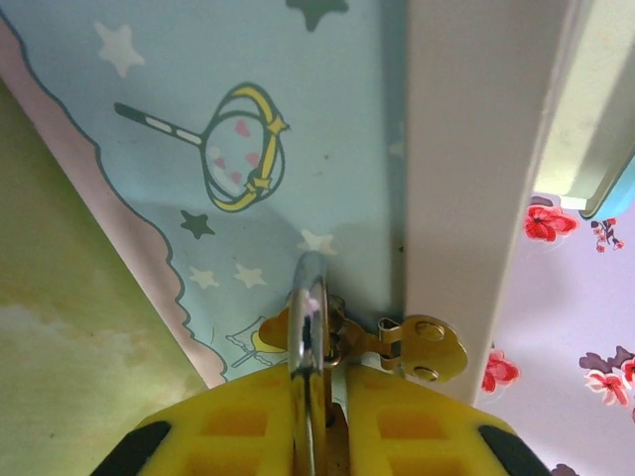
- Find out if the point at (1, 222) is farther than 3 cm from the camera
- Yes
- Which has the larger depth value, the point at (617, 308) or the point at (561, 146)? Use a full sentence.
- Checking the point at (617, 308) against the point at (561, 146), the farther from the camera turns out to be the point at (617, 308).
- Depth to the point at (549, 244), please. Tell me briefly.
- The point at (549, 244) sits 67.2 cm from the camera.
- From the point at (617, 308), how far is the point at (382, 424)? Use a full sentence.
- A string stretched from the point at (617, 308) to the point at (382, 424) would measure 71.9 cm.
